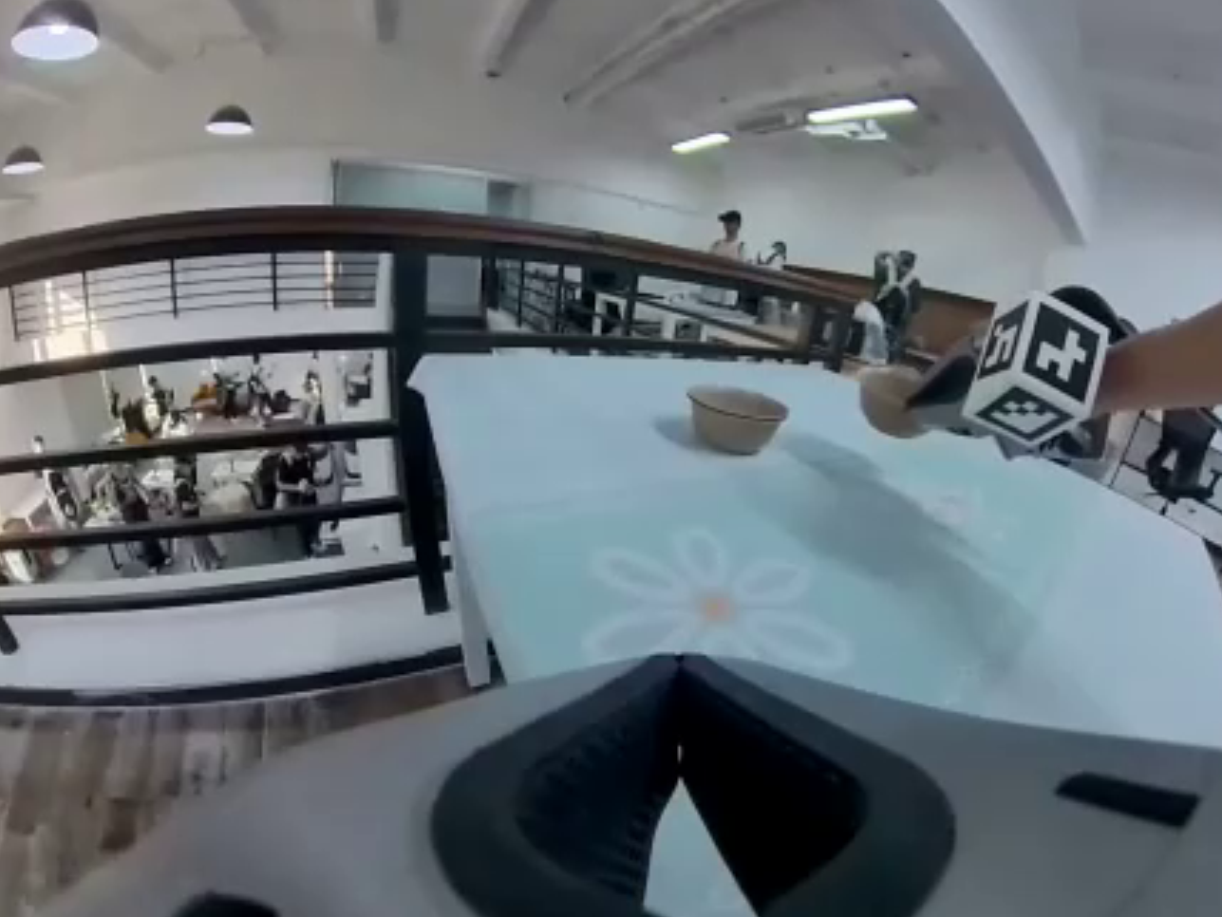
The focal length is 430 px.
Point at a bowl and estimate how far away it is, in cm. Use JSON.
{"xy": [733, 422], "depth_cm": 44.2}
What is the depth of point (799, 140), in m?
5.04
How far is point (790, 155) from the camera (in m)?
5.18
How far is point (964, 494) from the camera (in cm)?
47.0
